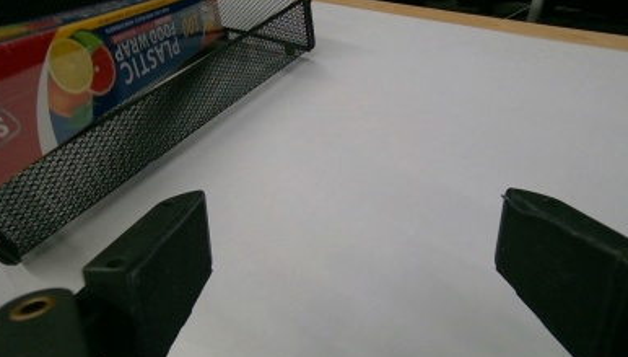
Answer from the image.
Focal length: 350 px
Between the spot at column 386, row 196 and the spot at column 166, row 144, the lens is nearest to the spot at column 386, row 196.
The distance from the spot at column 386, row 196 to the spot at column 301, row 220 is 5.7 centimetres.
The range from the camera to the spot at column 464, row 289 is 18.2 centimetres.
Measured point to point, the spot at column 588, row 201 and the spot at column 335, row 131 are 17.4 centimetres apart.
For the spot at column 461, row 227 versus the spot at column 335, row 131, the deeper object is the spot at column 335, row 131.
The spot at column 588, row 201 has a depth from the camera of 21.0 centimetres.
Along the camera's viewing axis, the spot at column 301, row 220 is 22.4 centimetres out.
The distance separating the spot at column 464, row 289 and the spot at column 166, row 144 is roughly 22.9 centimetres.
